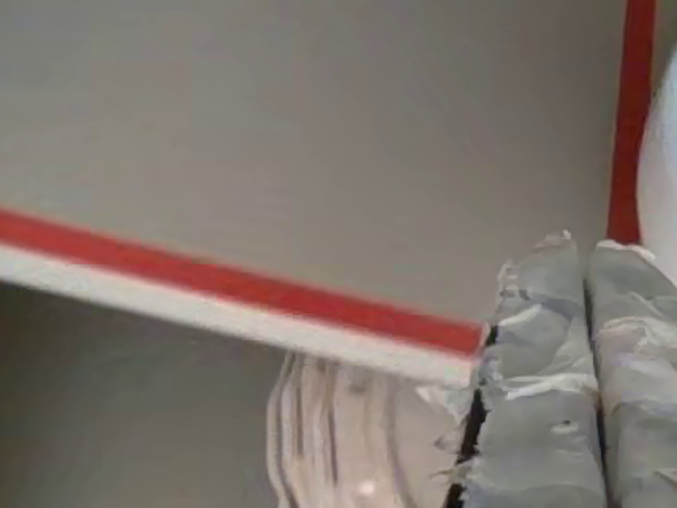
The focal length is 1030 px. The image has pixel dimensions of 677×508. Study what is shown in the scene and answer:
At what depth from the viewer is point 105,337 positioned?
2.362ft

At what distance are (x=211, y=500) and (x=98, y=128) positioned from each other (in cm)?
42.8

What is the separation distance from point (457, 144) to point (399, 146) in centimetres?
1.6

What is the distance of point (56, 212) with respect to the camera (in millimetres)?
256

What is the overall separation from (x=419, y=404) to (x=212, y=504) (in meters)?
0.334

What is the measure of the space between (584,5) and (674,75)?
0.326 feet

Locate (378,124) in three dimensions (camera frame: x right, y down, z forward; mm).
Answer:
(12, -35, 281)

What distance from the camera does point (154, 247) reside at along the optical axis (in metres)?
0.254

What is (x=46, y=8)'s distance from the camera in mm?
288

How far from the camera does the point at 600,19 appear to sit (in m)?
0.314

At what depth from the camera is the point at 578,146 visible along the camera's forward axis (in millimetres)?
285

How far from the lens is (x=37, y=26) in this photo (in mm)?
285

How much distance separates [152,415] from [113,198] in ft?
1.470

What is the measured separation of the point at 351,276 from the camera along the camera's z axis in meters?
0.256

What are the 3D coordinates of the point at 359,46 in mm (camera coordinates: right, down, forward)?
(7, -58, 296)

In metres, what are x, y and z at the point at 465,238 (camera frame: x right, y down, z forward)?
(0.034, -0.004, 0.265)

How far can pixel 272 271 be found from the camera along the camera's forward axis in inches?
10.00
